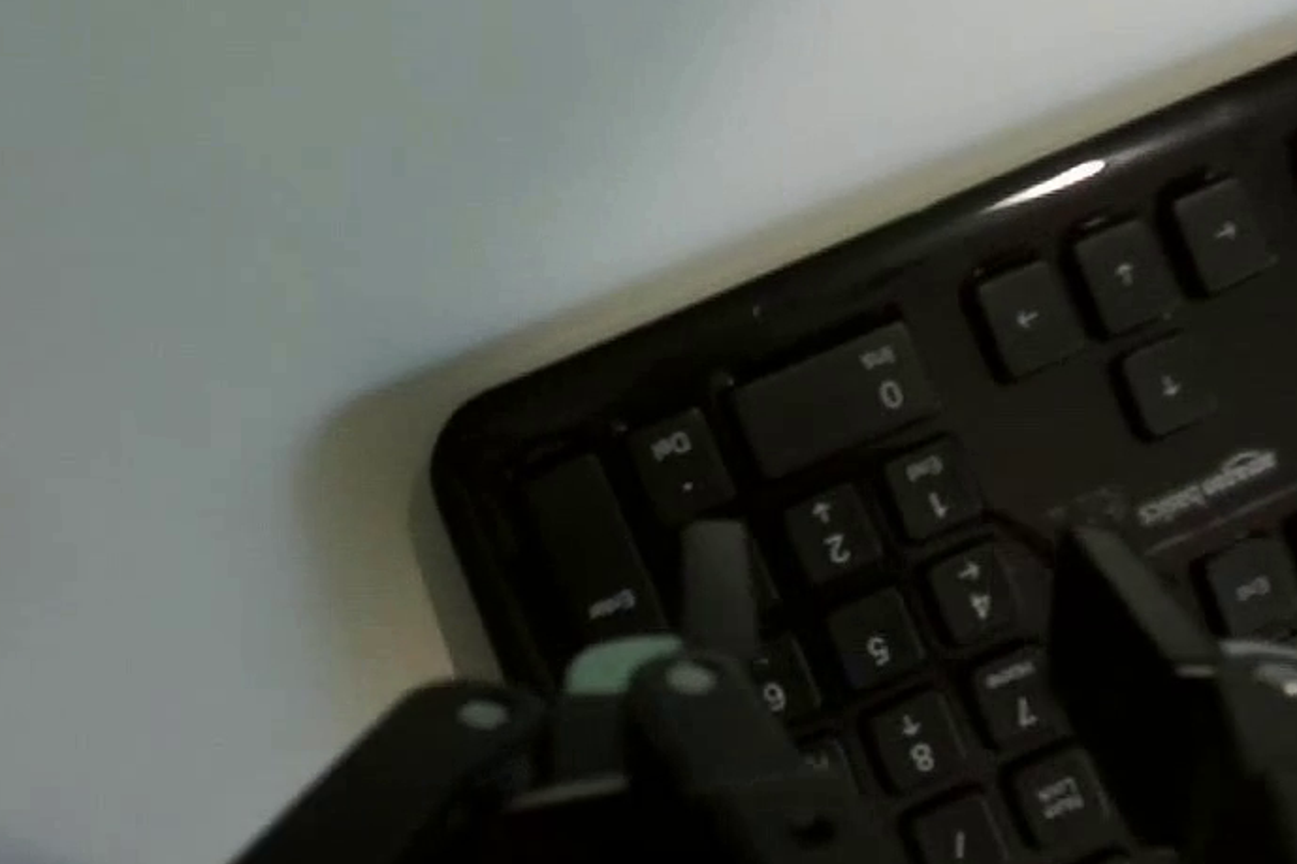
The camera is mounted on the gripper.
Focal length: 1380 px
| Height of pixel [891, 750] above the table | 1 inch. |
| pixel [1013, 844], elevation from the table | 1 inch. |
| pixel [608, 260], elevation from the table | 0 inches. |
